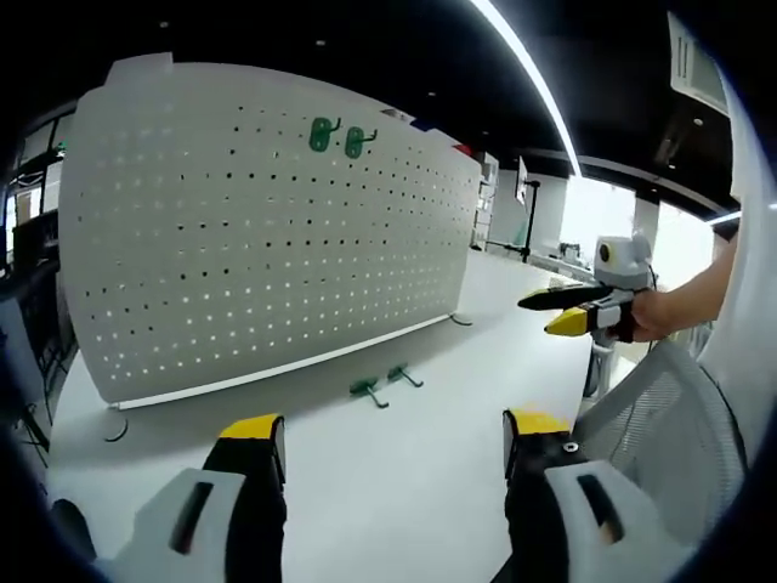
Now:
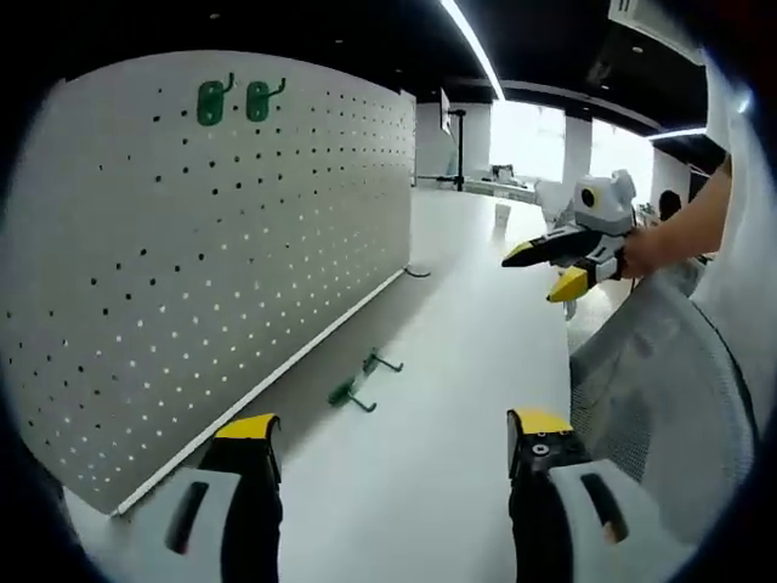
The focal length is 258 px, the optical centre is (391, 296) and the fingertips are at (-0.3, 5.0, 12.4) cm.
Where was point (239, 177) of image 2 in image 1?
[330, 197]
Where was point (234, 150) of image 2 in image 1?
[331, 174]
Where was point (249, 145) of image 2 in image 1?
[343, 174]
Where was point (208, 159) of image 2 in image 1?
[311, 175]
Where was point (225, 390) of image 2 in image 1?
[251, 357]
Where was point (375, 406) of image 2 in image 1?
[388, 405]
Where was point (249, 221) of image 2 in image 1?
[327, 232]
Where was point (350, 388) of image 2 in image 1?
[371, 386]
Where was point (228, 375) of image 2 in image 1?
[259, 346]
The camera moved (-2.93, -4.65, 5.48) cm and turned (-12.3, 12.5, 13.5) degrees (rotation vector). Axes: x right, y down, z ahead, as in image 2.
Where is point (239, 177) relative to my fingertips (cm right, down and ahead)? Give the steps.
In image 1: (330, 197)
Lens distortion: too large to triangulate
Depth by eye: about 18.8 cm
Right of the camera: about -13.9 cm
Down from the camera: about -10.9 cm
From the fingertips = (right, down, depth) - fingertips = (-13.9, -10.9, 18.8) - (-0.3, 5.0, 12.4) = (-13.6, -15.9, 6.4) cm
Between the fingers? no
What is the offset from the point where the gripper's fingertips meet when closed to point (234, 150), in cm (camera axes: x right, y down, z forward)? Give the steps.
In image 1: (331, 174)
Lens distortion: too large to triangulate
Depth by eye: about 17.2 cm
Right of the camera: about -14.1 cm
Down from the camera: about -13.3 cm
From the fingertips = (right, down, depth) - fingertips = (-14.1, -13.3, 17.2) - (-0.3, 5.0, 12.4) = (-13.8, -18.3, 4.8) cm
Between the fingers? no
